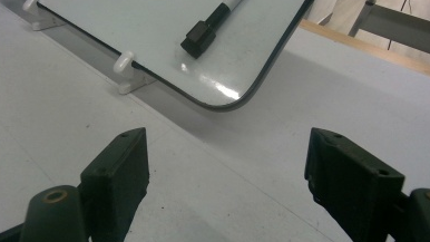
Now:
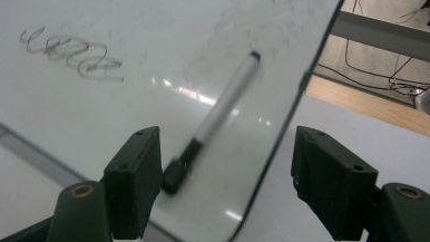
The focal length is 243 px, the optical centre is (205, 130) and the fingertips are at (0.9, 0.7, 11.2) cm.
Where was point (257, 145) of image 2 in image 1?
[280, 16]
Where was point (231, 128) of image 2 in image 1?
out of view
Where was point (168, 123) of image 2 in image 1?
out of view
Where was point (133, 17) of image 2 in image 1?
out of view
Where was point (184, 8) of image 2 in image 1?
out of view
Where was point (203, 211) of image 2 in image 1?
[221, 73]
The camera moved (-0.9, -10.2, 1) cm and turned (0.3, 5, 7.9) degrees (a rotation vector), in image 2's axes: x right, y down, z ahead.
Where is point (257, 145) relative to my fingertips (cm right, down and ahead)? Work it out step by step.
Same point in image 1: (280, 16)
Lens distortion: small
Without the rotation = (280, 16) rotated by (-0.3, -5, -7.9) degrees = (241, 12)
Disparity in y = 12 - 145 = -133 px
Pixels from centre = 12 - 130 = -118 px
Depth = (focal length * move down - pixels from centre * move ahead) / disparity = (243 * (-10.2) - (-118) * 1) / (-133) = (-2478.6 - (-118)) / (-133) = -2360.6 / (-133) = 17.7 cm
Right of the camera = (x - centre x) * depth / focal length = (257 - 205) * 17.7 / 243 = 3.8 cm
Down from the camera = (y - centre y) * depth / focal length = (145 - 130) * 17.7 / 243 = 1.1 cm
Offset = (right, down, depth) - fingertips = (3.8, 1.1, 17.7) - (0.9, 0.7, 11.2) = (2.9, 0.4, 6.5) cm
Between the fingers? no
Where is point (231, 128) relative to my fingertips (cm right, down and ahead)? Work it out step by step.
Same point in image 1: out of view, so can't triangulate
Estimated depth ~ 17.8 cm
Right of the camera = (x - centre x) * depth / focal length = (231 - 205) * 17.8 / 243 = 1.9 cm
Down from the camera = (y - centre y) * depth / focal length = (128 - 130) * 17.8 / 243 = -0.1 cm
Offset = (right, down, depth) - fingertips = (1.9, -0.1, 17.8) - (0.9, 0.7, 11.2) = (1.0, -0.8, 6.6) cm
Between the fingers? no
